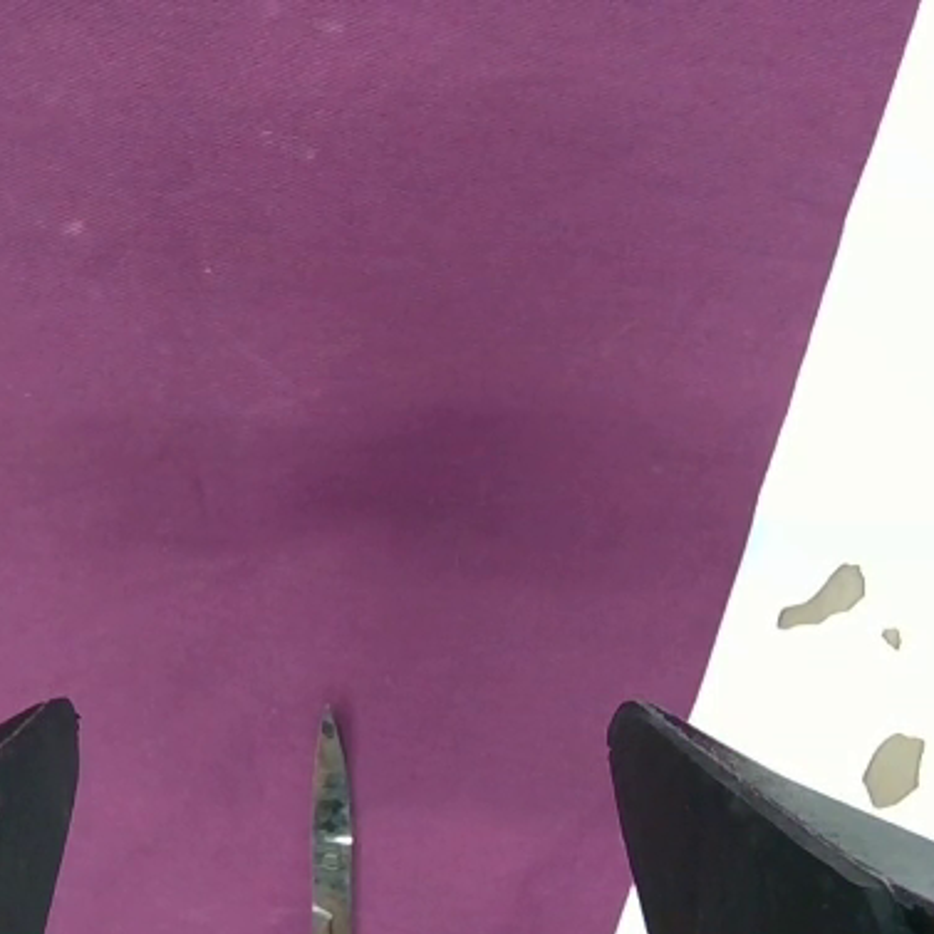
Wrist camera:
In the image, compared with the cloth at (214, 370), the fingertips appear lower.
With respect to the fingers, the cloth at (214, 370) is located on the left.
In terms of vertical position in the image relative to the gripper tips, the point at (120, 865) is further down.
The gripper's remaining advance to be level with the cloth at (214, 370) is 77 millimetres.
